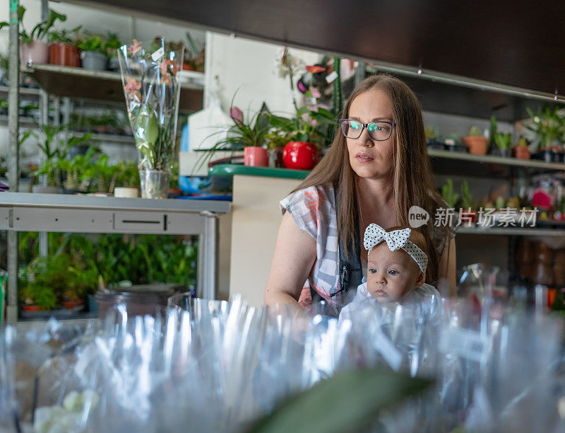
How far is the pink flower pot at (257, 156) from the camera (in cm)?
177.2
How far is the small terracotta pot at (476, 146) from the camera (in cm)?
280.3
